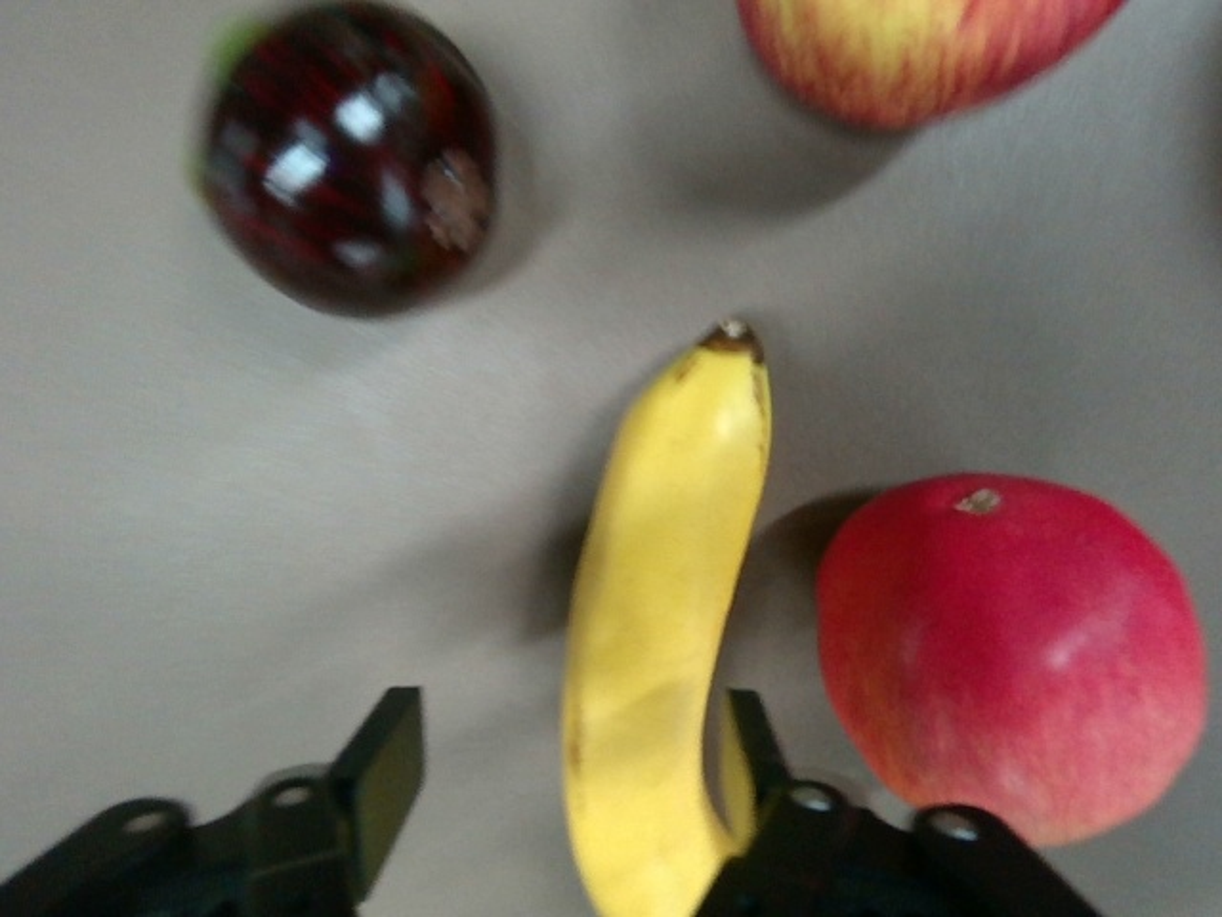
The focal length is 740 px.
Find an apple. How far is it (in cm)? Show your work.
Pixel: (348, 155)
Edges: (199, 158), (495, 158)
Size in pixels = 495 - 199 = 296 px
Physical size ≈ 5.5 cm
Depth = focal length * physical size / size in pixels = 740 * 5.5 / 296 = 13.8 cm
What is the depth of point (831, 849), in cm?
10.0
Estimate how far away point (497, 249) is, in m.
0.185
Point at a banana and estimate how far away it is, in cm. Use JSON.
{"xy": [659, 633], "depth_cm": 16.6}
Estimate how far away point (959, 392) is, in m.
0.192
